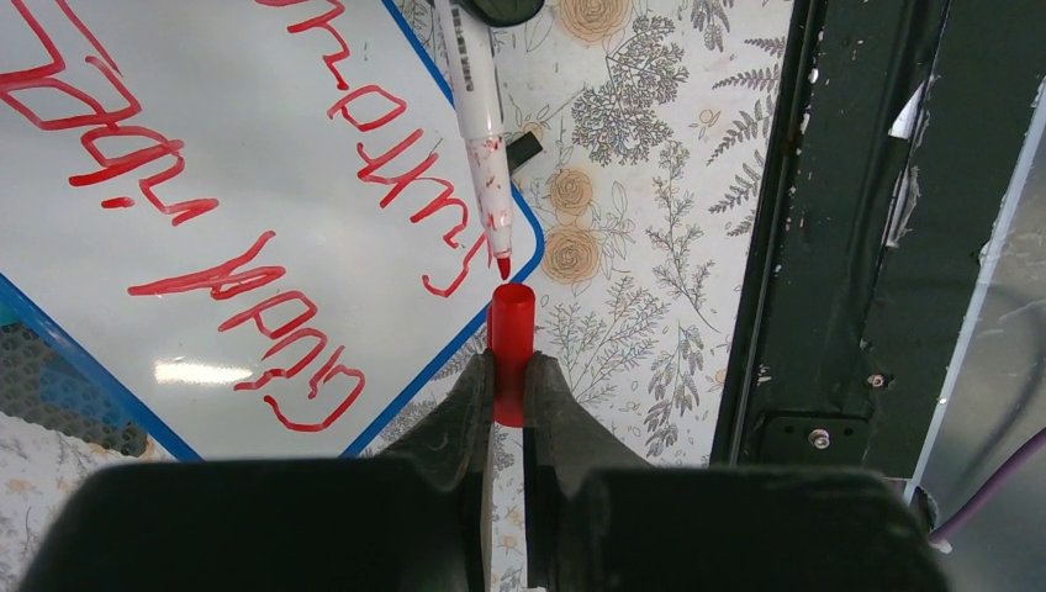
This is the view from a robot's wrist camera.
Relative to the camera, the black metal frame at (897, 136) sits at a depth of 0.30 m.
